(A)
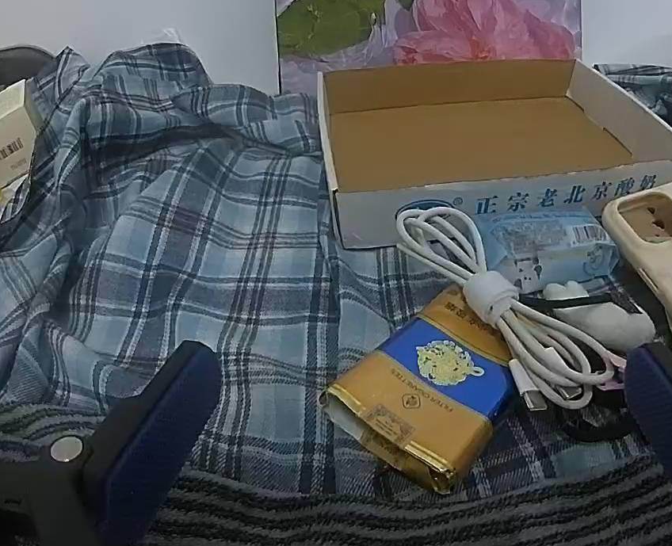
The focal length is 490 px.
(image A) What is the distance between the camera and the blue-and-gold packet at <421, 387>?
17.0 centimeters

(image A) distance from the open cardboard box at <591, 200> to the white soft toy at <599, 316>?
11.9 centimeters

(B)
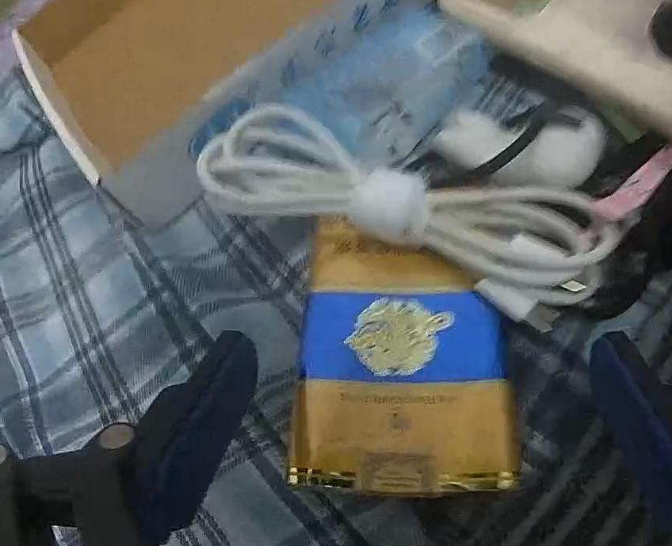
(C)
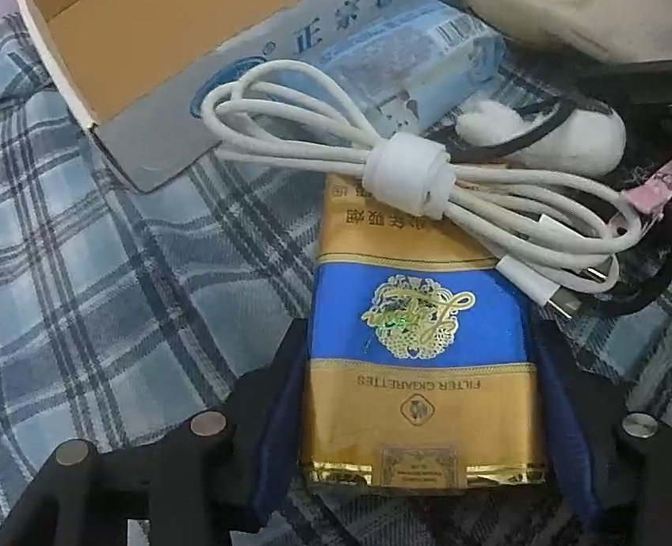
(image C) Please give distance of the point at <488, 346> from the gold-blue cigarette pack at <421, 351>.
1.5 centimeters

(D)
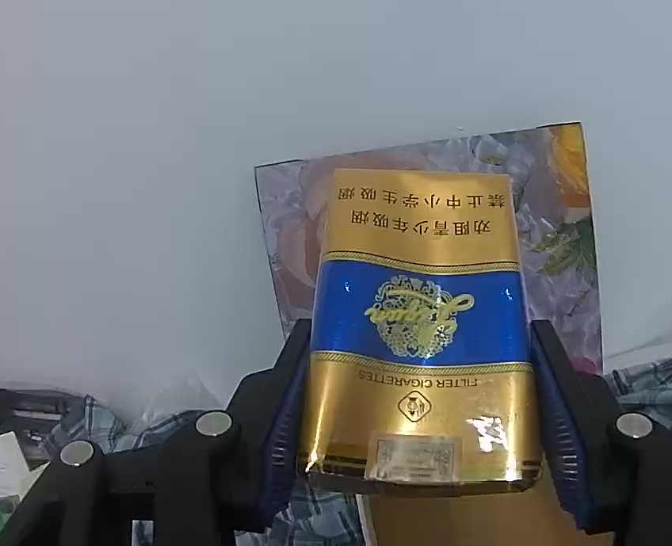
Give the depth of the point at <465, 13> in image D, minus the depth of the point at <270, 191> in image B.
23.8 centimeters

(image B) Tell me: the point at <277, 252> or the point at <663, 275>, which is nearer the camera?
The point at <663, 275>

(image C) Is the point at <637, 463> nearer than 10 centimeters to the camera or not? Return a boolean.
True

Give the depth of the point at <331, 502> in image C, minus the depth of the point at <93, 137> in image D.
-30.1 centimeters

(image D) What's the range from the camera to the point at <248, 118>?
40.5 centimeters

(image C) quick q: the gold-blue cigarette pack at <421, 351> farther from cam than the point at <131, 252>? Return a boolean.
False

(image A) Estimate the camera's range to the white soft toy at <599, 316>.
16.7 centimeters

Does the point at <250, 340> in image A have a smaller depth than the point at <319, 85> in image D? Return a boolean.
True

